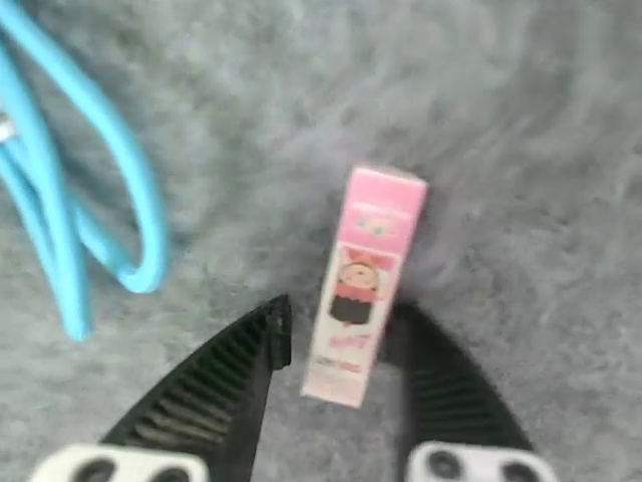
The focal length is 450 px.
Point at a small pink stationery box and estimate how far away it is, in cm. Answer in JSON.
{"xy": [366, 251], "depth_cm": 10.5}
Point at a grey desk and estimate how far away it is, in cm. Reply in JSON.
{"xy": [521, 152], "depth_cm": 11.4}
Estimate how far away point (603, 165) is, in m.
0.12
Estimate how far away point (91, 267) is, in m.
0.12
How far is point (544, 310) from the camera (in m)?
0.13
